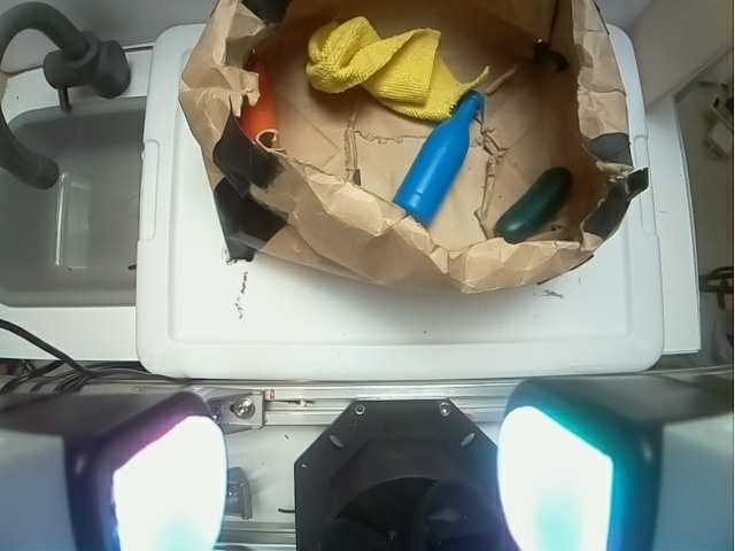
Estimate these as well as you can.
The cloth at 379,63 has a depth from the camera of 0.263 metres.
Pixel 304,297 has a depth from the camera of 0.286 metres.
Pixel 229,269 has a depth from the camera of 0.290 metres.
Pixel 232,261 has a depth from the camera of 0.290 metres.
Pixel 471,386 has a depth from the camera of 0.283 metres.
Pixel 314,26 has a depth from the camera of 0.285 metres.
